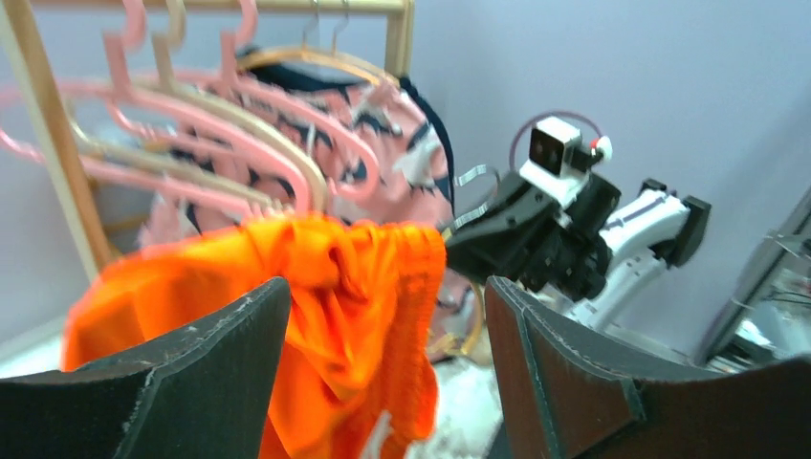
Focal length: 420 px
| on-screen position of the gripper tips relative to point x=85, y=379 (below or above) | above |
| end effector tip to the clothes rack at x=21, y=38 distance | 15 in |
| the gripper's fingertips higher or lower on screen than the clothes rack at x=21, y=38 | lower |
